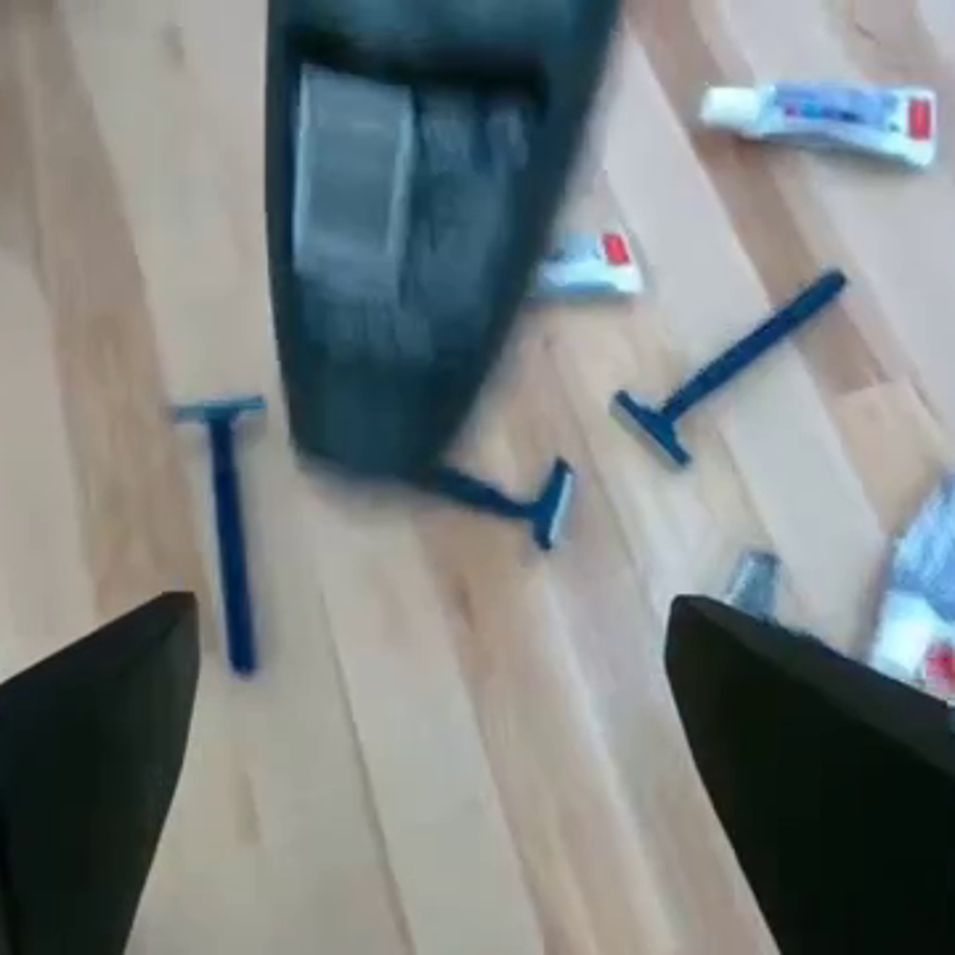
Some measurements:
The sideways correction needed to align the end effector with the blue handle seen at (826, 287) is 7.4 inches right.
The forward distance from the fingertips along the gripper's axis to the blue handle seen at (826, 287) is 10.7 inches.
